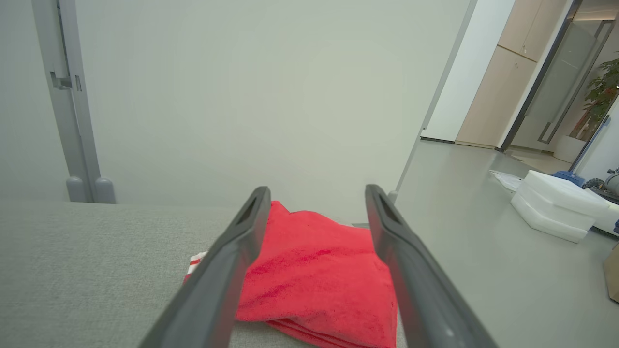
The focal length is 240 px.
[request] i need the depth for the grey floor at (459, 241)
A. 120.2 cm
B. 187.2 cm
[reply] A
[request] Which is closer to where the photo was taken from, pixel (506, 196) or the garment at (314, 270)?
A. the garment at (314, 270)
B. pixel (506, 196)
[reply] A
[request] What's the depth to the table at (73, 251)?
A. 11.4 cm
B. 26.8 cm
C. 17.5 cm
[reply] B
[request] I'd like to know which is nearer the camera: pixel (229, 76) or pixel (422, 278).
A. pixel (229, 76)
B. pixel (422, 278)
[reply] B
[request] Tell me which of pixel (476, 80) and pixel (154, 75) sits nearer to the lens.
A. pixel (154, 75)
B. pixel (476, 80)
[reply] A
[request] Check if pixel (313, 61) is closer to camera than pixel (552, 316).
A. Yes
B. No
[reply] A
